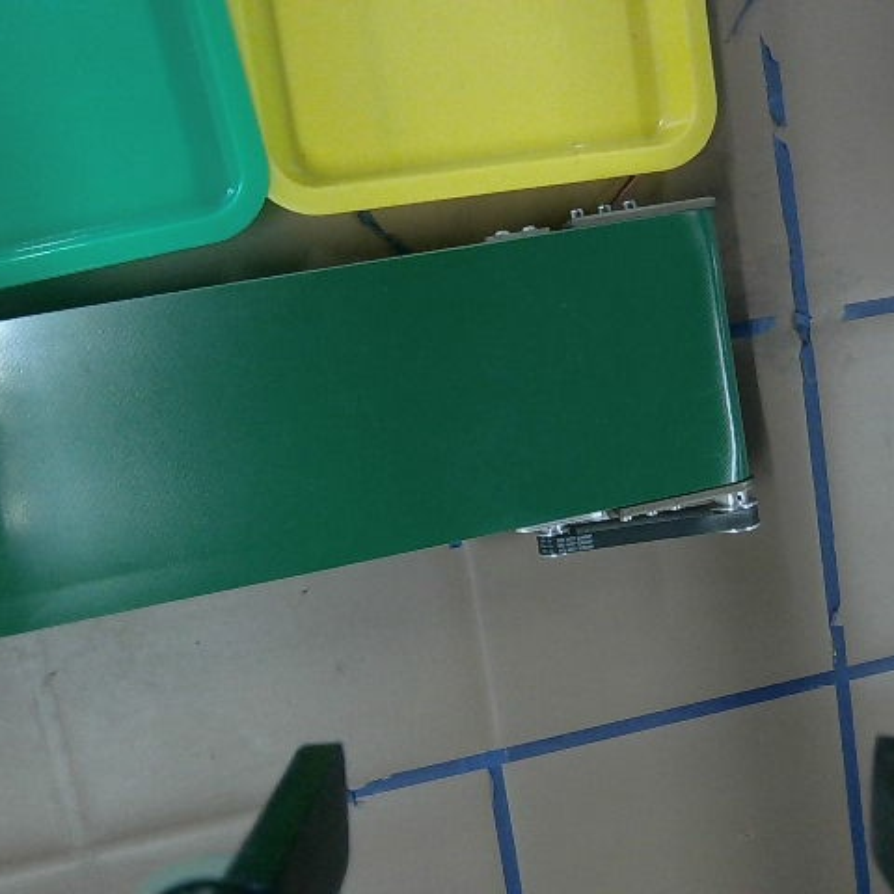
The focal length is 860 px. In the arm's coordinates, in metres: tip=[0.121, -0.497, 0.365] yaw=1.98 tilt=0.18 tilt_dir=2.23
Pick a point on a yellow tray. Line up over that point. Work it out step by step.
Yellow tray: at (390, 101)
Spot straight below the gripper: (468, 532)
Error right in the image: about -0.036 m
Error up in the image: about 0.238 m
Image right, in the arm's axes = (cos(yaw), sin(yaw)) = (cos(1.98), sin(1.98)) = (-0.398, 0.917)
Image up, in the arm's axes = (-sin(yaw), cos(yaw)) = (-0.917, -0.398)
Move = error right * image right + error up * image up = -0.036 * (-0.398, 0.917) + 0.238 * (-0.917, -0.398) = (-0.204, -0.128) m
Target = tip + move = (0.121, -0.497) + (-0.204, -0.128) = (-0.083, -0.625) m
Length of the move = sqrt((-0.204)^2 + (-0.128)^2) = 0.241 m
Lined up to begin with (within 0.02 m)? 0.241 >= 0.02, so no
